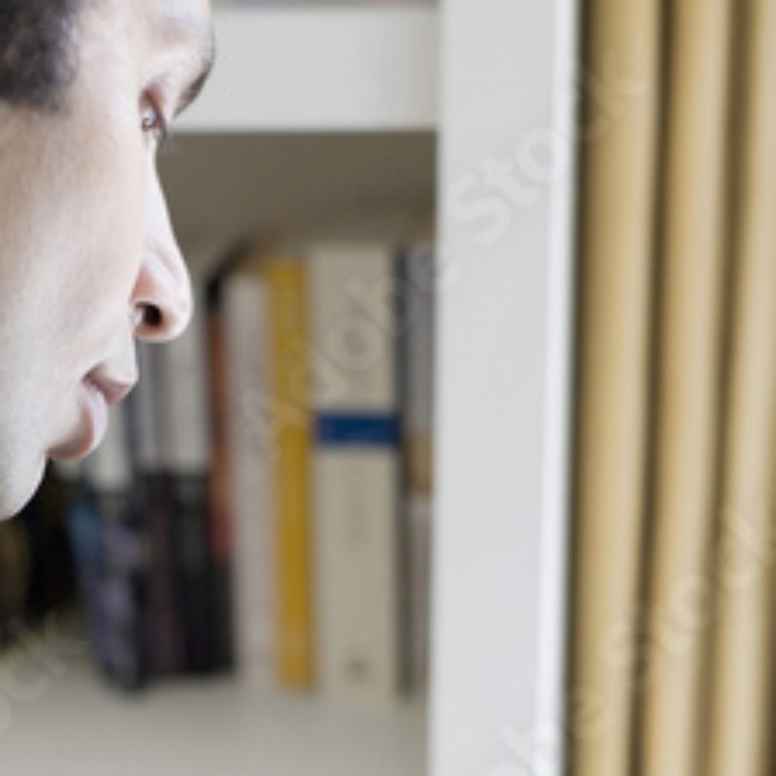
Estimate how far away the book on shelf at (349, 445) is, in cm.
124.6
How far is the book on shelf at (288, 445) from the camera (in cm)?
127.0
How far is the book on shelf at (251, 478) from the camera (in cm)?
128.1
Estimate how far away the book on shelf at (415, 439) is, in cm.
122.8
